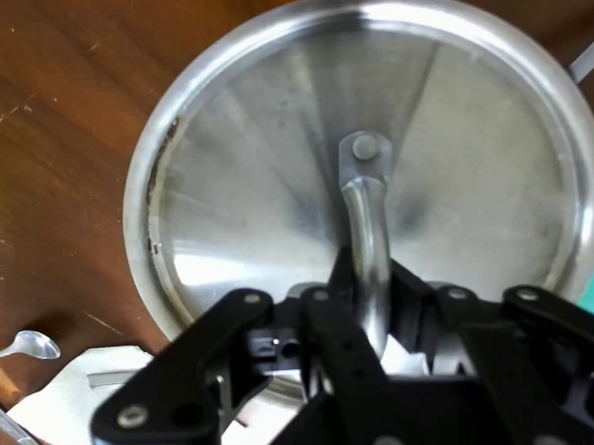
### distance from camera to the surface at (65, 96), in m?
0.28 meters

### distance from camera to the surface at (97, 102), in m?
0.29 meters

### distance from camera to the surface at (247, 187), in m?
0.18 meters

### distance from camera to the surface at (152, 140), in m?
0.17 meters

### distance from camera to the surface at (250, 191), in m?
0.18 meters

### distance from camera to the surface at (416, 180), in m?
0.17 meters

